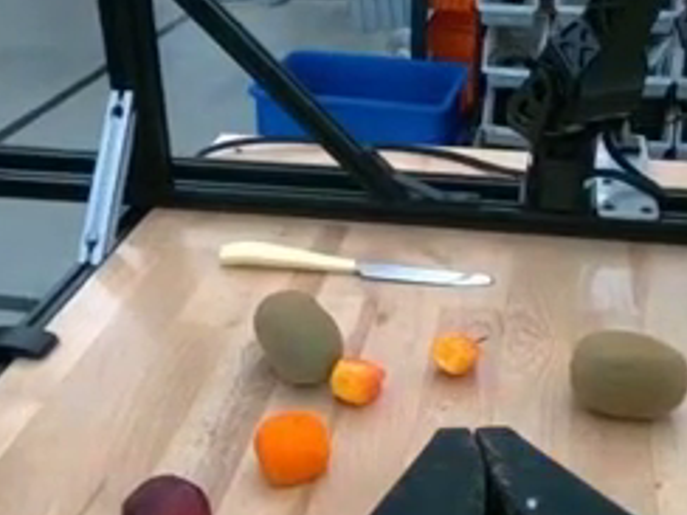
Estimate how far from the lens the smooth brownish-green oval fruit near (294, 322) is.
Around 579 mm
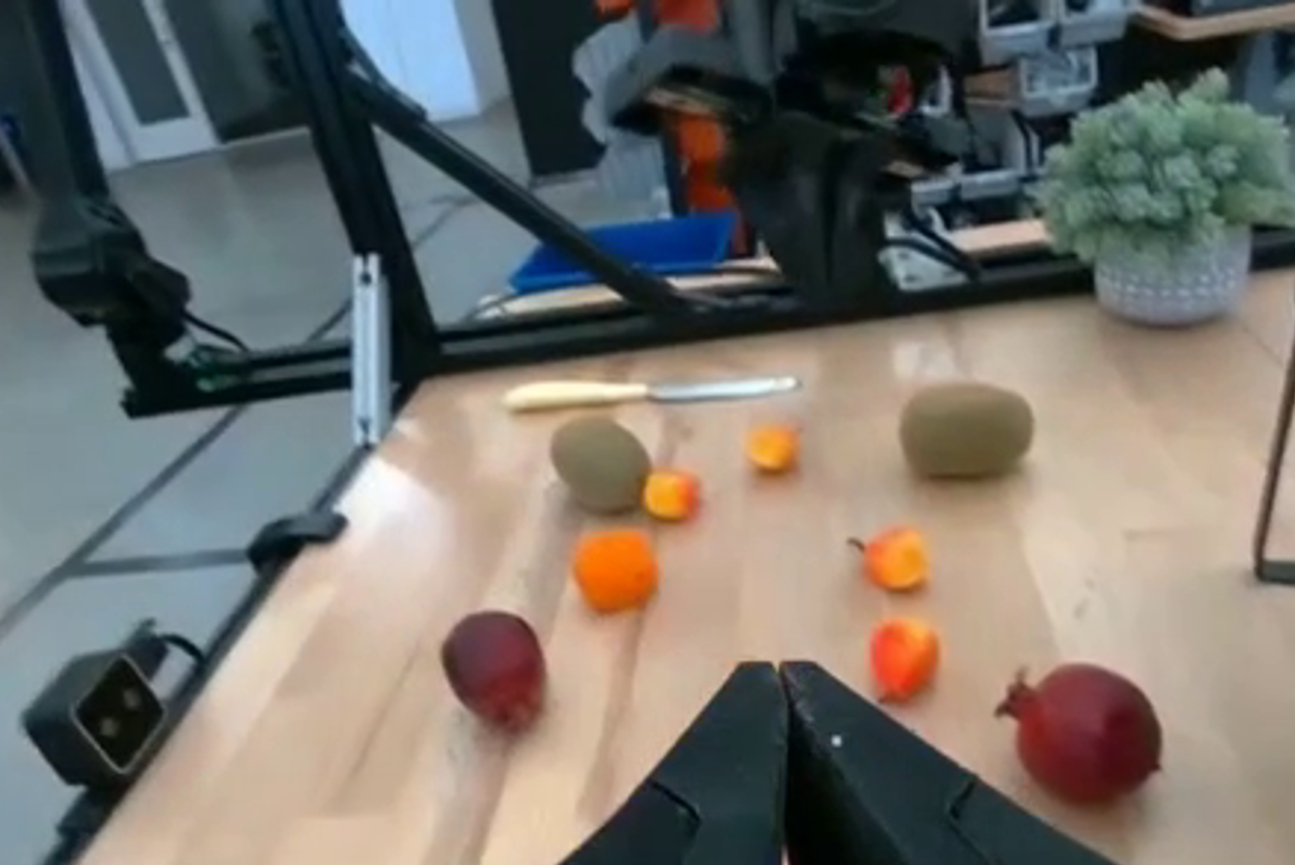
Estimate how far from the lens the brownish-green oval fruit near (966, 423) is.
Around 508 mm
